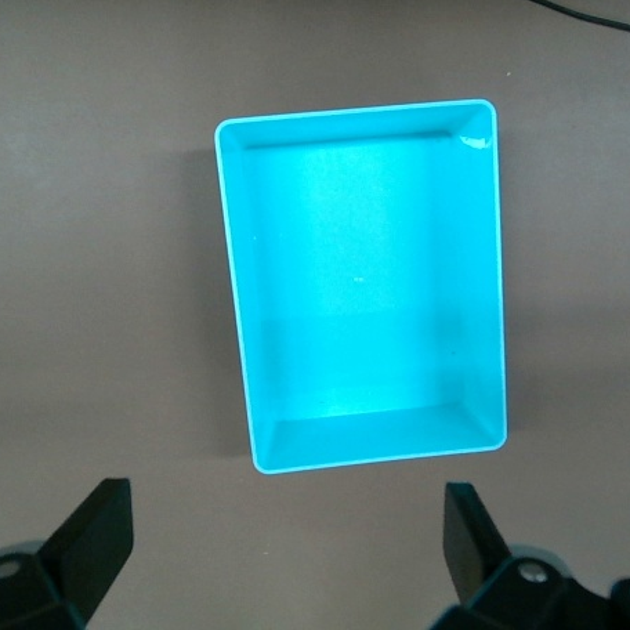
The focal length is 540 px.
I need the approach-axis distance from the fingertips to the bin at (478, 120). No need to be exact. It's 0.32m.
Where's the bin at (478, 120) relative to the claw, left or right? For the bin at (478, 120), it's right.
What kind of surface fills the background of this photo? A plain, smooth grayish-brown surface
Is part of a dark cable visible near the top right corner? Yes, a bit of dark cable shows at the top right.
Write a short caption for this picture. Empty blue bin below a robot gripper
